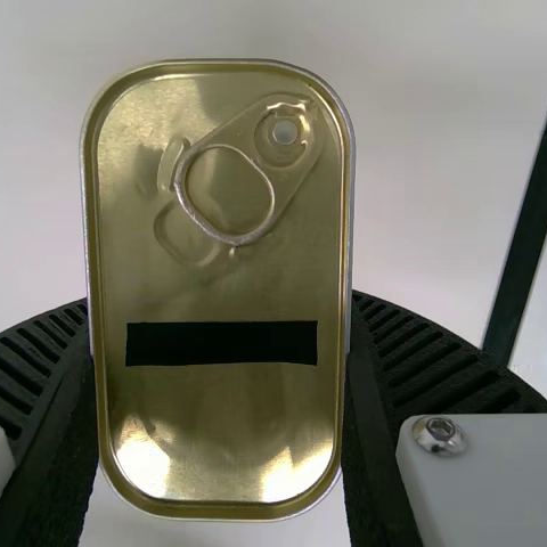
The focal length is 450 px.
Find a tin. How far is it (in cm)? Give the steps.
Pixel: (219, 162)
Opposite edges: (217, 60), (217, 519)
Apparent span = 519 − 60 = 459 px
True span ≈ 9.5 cm
Distance from the camera = focal length × true span ÷ apparent span = 450 × 9.5 ÷ 459 = 9.3 cm
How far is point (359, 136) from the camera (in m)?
0.245
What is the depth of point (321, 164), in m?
0.088
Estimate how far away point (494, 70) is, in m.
0.242
